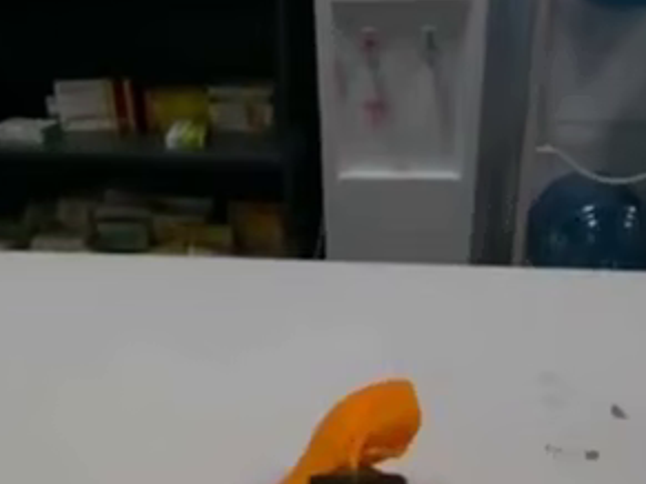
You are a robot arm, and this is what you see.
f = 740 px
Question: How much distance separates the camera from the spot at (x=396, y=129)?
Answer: The camera is 4.6 feet from the spot at (x=396, y=129).

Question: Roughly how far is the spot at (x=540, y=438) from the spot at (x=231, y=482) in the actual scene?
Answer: 0.4 feet or so.

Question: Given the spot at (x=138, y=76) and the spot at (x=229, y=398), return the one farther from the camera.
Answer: I think the spot at (x=138, y=76).

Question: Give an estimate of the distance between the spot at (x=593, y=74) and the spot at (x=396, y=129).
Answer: Around 1.7 feet.

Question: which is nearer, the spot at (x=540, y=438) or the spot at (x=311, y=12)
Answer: The spot at (x=540, y=438) is nearer.

